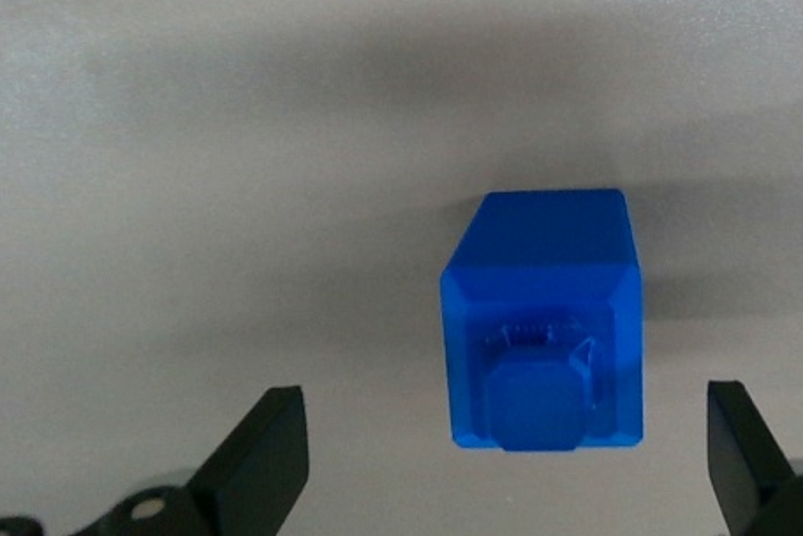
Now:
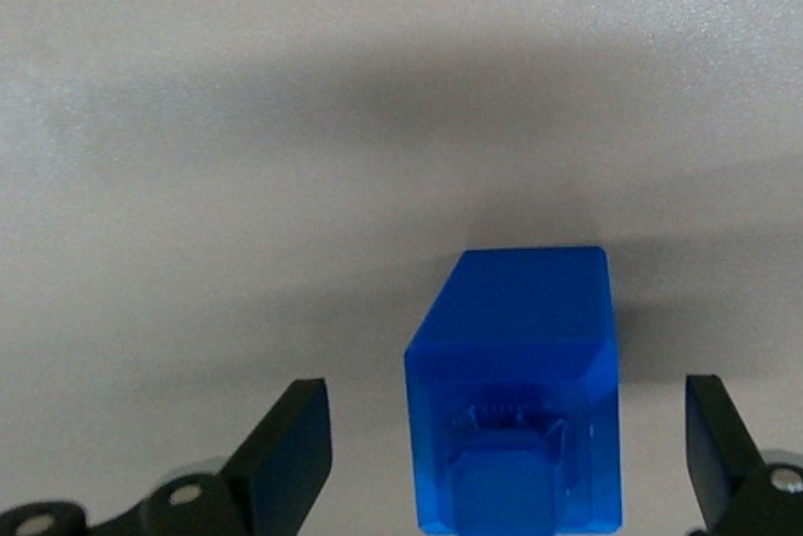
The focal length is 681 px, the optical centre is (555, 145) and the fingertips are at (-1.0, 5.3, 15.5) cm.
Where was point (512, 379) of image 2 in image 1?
[543, 301]
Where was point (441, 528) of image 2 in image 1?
[474, 439]
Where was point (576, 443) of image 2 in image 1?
[602, 360]
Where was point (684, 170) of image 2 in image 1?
[700, 115]
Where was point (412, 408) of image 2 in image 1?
[447, 328]
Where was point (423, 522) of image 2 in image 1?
[457, 436]
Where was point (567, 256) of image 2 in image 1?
[587, 197]
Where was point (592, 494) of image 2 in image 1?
[616, 409]
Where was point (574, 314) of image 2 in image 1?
[599, 245]
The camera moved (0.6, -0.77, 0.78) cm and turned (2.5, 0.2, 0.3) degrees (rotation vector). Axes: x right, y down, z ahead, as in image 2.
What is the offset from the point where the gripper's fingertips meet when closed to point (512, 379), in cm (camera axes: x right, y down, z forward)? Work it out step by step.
In image 1: (543, 301)
Lens distortion: small
Corrected for the turn = (543, 301) rotated by (-2.5, -0.2, -0.3) degrees = (541, 333)
Disparity in y = 333 − 379 = -46 px
Pixels from centre = 333 − 145 = 188 px
Depth = (focal length × move down − pixels from centre × move ahead) ÷ disparity = (681 × (-0.77) − 188 × 0.78) ÷ (-46) = (-524.37 − 146.64) ÷ (-46) = -671.01 ÷ (-46) = 14.6 cm
Right of the camera = (x − centre x) × depth ÷ focal length = (512 − 555) × 14.6 ÷ 681 = -0.9 cm
Down from the camera = (y − centre y) × depth ÷ focal length = (379 − 145) × 14.6 ÷ 681 = 5.0 cm
From the fingertips = (right, down, depth) − fingertips = (-0.9, 5.0, 14.6) − (-1.0, 5.3, 15.5) = (0.1, -0.3, -0.9) cm
Between the fingers? yes
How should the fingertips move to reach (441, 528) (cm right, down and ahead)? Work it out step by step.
In image 1: (474, 439)
Lens distortion: small
Corrected for the turn = (474, 439) rotated by (-2.5, -0.2, -0.3) degrees = (472, 476)
Disparity in y = 476 − 528 = -52 px
Pixels from centre = 476 − 145 = 331 px
Depth = (focal length × move down − pixels from centre × move ahead) ÷ disparity = (681 × (-0.77) − 331 × 0.78) ÷ (-52) = (-524.37 − 258.18) ÷ (-52) = -782.55 ÷ (-52) = 15.0 cm
Right of the camera = (x − centre x) × depth ÷ focal length = (441 − 555) × 15.0 ÷ 681 = -2.5 cm
Down from the camera = (y − centre y) × depth ÷ focal length = (528 − 145) × 15.0 ÷ 681 = 8.4 cm
From the fingertips = (right, down, depth) − fingertips = (-2.5, 8.4, 15.0) − (-1.0, 5.3, 15.5) = (-1.5, 3.1, -0.5) cm
Between the fingers? no
